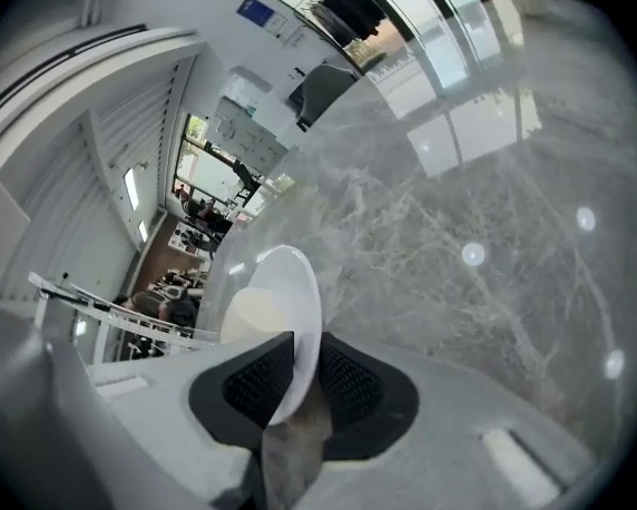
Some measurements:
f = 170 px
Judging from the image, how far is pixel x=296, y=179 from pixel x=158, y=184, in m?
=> I'd say 5.952 metres.
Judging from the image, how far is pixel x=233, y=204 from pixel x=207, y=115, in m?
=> I'd say 2.743 metres.
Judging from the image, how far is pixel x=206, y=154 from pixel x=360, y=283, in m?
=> I'd say 4.808 metres.
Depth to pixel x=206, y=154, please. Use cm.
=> Close to 320.3 centimetres.
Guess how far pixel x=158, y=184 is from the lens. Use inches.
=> It's 136.6 inches away.
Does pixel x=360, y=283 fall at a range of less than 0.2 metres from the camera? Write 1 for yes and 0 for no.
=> 1
